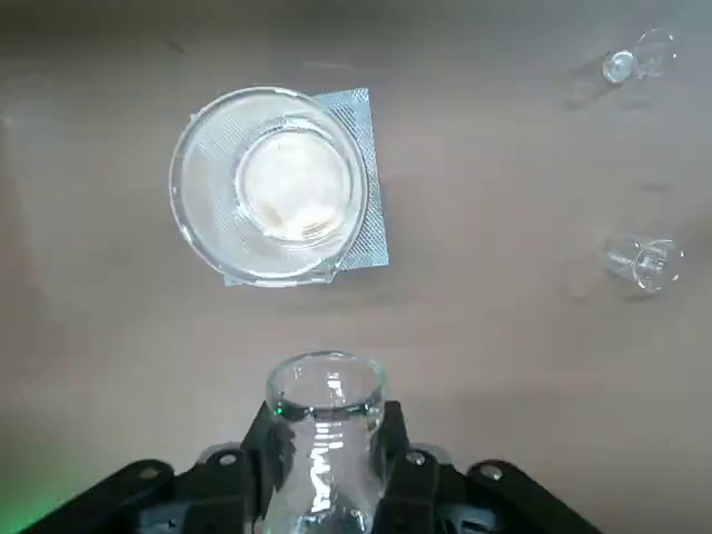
Depth of the conical flask at pixel 324,427 from the viewer, in metres? Roughly is fine. Answer in JSON.
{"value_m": 0.12}
Which is nearer in depth, the surface at 528,227 or the surface at 265,431? Answer in JSON.
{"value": "surface at 265,431"}
For the log: distance between the surface at 424,145 and the conical flask at pixel 324,427, in metres? Roughly is fine. Answer in JSON.
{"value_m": 0.36}
How much distance lies between the surface at 128,107 and the surface at 31,283, point to point, in metres? Roughly is fine. Answer in JSON.
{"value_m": 0.22}
how far is the surface at 582,188 from the surface at 356,513 in real life
(Unit: metres) Roughly is fine. Answer in JSON.
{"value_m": 0.43}
How far into the scene is the surface at 128,107, counting from the camera, in metres? Roughly is fine. Answer in JSON.
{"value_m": 0.42}
Estimate the true distance between the surface at 265,431 and the surface at 528,227. (Unit: metres) Roughly is fine. Answer in JSON.
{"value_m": 0.40}
In terms of distance from the camera, does the surface at 31,283 exceed the surface at 356,513? Answer in JSON.
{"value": true}
